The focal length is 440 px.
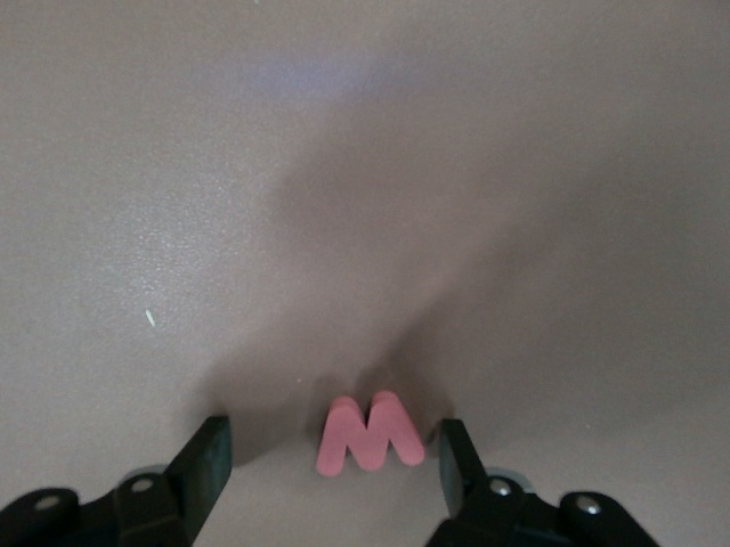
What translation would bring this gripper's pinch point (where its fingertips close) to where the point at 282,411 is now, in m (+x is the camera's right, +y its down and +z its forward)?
(-0.018, -0.013, -0.013)

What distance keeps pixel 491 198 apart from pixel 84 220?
5.08 inches

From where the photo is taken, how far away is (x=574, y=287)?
144 mm

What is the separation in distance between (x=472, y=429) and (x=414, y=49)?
125 millimetres

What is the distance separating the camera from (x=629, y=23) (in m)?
0.13

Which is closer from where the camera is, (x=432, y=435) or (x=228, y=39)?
(x=228, y=39)

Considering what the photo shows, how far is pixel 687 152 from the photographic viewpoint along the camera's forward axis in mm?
137

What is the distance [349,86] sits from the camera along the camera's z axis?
0.437 ft

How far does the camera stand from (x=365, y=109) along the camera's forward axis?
0.13m

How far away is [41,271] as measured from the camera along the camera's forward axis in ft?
0.47

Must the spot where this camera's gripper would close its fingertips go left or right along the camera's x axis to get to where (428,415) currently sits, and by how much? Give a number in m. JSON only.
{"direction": "right", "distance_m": 0.032}

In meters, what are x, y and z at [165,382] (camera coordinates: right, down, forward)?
(-0.068, 0.036, 0.149)

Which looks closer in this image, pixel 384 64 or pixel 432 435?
pixel 384 64

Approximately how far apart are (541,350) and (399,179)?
7.4 centimetres

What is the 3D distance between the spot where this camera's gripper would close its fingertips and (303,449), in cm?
1.6

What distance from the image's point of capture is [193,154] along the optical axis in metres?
0.14

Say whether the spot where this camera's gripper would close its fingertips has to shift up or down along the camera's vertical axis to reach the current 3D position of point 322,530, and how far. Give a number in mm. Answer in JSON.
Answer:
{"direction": "down", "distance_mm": 32}

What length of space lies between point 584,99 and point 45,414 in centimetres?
20.5

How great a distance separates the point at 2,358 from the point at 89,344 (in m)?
0.03

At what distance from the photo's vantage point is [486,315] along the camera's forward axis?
14.5 centimetres

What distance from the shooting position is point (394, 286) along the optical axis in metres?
0.14

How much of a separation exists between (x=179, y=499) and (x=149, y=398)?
4.6 centimetres

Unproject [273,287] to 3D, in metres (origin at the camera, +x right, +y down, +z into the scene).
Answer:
(-0.031, 0.004, 0.143)

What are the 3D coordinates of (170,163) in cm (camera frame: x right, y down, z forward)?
(-6.1, -3.5, 13.7)
